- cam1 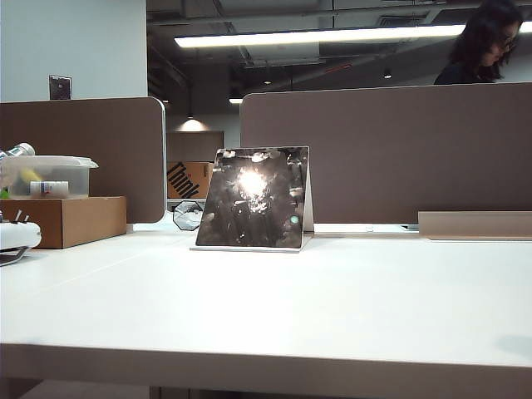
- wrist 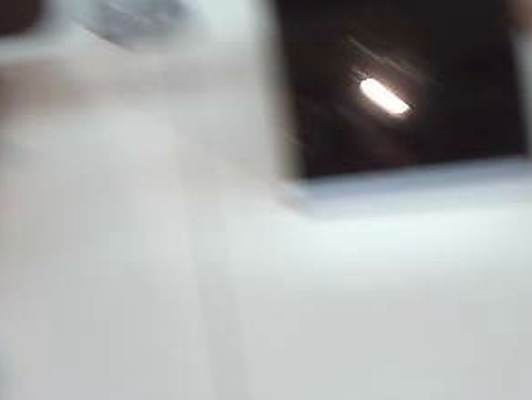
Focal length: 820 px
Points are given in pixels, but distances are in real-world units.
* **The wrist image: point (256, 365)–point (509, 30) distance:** 313 millimetres.
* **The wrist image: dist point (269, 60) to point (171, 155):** 159 millimetres.
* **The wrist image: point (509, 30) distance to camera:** 606 millimetres.
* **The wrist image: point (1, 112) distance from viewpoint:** 747 millimetres.
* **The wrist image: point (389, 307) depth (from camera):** 526 millimetres.
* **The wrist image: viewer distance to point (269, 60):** 773 millimetres.
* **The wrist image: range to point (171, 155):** 673 millimetres.
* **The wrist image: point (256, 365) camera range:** 502 millimetres.
